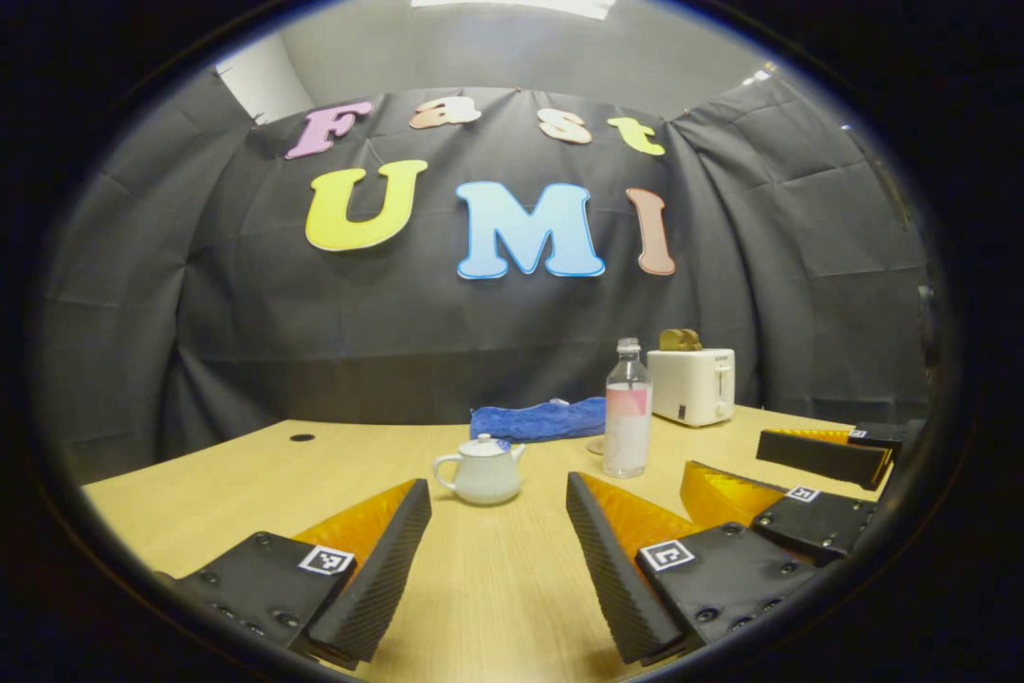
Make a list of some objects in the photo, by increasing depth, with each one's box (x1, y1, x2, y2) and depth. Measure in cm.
white teapot: [432, 434, 525, 505]; 31.2 cm
clear plastic bottle: [603, 338, 652, 478]; 34.1 cm
white toaster: [647, 348, 735, 426]; 48.4 cm
blue cloth: [470, 397, 606, 443]; 58.9 cm
yellow letter U: [305, 159, 428, 251]; 64.6 cm
blue letter M: [456, 181, 605, 279]; 71.5 cm

